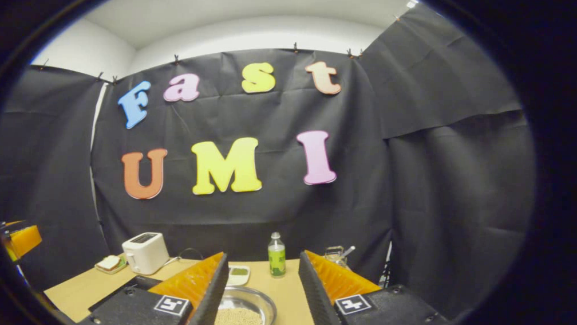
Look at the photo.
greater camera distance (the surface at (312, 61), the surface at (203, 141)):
the surface at (312, 61)
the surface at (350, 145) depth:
106.6 cm
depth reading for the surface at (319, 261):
11.9 cm
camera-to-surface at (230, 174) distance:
93.2 cm
